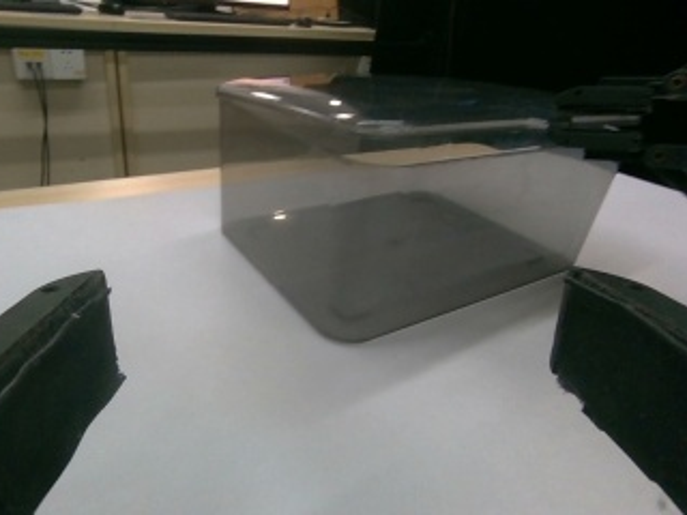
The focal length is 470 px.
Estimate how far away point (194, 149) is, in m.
1.587
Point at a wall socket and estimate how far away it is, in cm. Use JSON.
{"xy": [63, 61], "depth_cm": 122.5}
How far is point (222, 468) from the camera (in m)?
0.177
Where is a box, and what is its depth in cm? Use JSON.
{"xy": [411, 204], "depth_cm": 21.4}
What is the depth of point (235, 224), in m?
0.320
